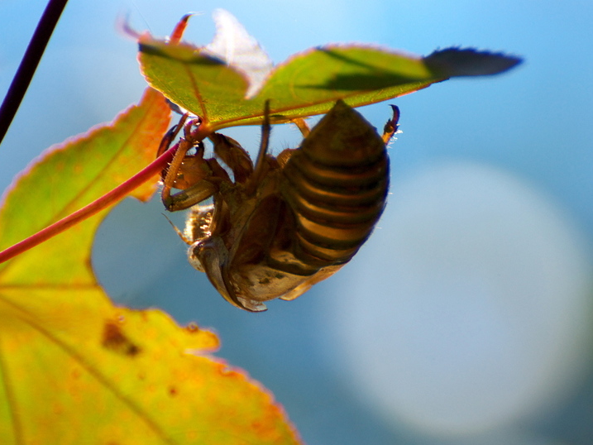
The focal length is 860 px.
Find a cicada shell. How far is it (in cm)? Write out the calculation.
Position in the image: (283, 208)
Endpoints: (189, 253), (396, 126)
Size in pixels = √((396 - 189)² + (253 - 126)²) = 243 px
Real size ≈ 2.8 cm
Distance = focal length × real size / size in pixels = 860 × 2.8 / 243 = 9.9 cm
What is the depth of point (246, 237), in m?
0.102
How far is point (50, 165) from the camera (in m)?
0.100
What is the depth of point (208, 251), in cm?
10.7
